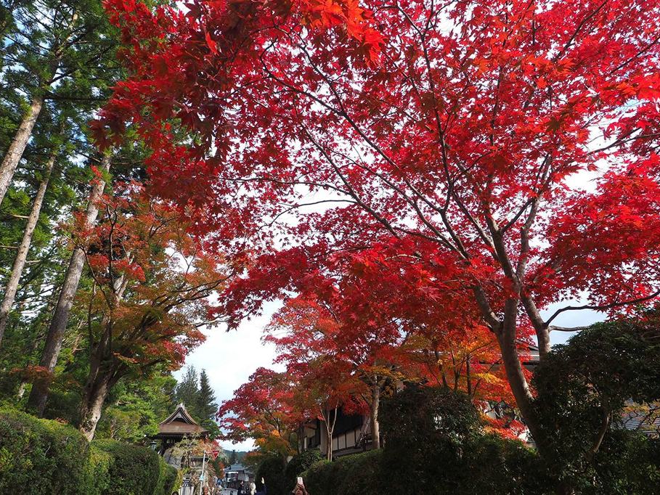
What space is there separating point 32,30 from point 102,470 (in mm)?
12841

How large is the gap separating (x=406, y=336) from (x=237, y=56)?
8.99 m

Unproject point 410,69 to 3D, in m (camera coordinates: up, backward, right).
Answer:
(2.26, -5.20, 1.02)

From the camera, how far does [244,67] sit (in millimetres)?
5006

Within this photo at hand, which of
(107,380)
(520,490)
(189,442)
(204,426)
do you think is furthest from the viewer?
(204,426)

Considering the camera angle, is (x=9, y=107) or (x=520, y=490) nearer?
(x=520, y=490)

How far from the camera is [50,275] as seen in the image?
71.9 feet

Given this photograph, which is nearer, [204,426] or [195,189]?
[195,189]

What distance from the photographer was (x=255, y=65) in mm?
5247

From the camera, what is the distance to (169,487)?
19938mm

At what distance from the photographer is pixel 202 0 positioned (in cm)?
340

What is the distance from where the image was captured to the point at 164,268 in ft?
44.1

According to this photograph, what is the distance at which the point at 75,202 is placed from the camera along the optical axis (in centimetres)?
1582

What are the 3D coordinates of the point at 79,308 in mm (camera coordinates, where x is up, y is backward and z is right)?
(-2252, -14917, -9298)

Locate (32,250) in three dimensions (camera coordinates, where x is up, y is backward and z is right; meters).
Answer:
(-0.17, -20.87, -15.50)

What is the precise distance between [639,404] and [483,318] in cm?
256

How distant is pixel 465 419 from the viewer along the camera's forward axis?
6834mm

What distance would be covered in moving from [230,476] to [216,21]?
8135cm

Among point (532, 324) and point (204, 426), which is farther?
point (204, 426)

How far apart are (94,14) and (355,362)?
493 inches

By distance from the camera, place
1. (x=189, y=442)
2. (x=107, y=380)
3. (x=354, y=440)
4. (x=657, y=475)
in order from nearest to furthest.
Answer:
1. (x=657, y=475)
2. (x=107, y=380)
3. (x=354, y=440)
4. (x=189, y=442)

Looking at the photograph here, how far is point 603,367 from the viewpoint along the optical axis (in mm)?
4469

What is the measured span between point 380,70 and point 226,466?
81420 mm
